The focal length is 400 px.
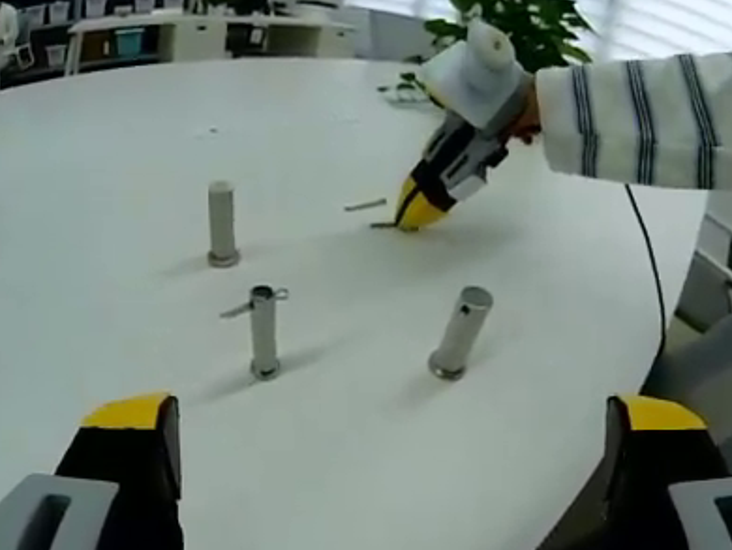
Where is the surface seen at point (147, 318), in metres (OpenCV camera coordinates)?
(-0.151, 0.033, 0.246)

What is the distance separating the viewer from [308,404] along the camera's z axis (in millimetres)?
224

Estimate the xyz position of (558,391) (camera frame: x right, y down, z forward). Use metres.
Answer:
(0.136, 0.087, 0.255)

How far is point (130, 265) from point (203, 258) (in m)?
0.063

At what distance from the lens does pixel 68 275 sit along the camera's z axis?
0.836 ft

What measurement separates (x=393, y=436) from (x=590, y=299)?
25.3 cm

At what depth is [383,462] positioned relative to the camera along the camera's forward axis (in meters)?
0.202

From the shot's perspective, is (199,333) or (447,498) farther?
(199,333)

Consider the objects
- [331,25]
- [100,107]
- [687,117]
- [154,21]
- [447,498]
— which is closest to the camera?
[447,498]

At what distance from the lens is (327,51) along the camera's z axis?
9.305ft

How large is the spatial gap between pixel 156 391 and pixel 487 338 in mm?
231

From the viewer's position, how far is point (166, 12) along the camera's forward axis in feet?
8.446

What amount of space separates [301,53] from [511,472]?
344.6 centimetres

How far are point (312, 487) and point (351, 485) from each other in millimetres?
20

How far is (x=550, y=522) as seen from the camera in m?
0.176

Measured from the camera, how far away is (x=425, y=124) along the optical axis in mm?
705

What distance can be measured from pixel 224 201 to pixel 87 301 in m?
0.131

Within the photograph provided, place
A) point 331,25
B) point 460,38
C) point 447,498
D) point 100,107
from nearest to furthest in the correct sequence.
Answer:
point 447,498 < point 100,107 < point 460,38 < point 331,25

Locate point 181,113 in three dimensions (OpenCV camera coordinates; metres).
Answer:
(-0.306, -0.254, 0.562)

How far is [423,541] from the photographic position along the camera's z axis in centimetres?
16.7

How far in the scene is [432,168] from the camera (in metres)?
0.360

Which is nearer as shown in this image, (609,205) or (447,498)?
(447,498)

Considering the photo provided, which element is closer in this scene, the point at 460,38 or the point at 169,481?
the point at 169,481
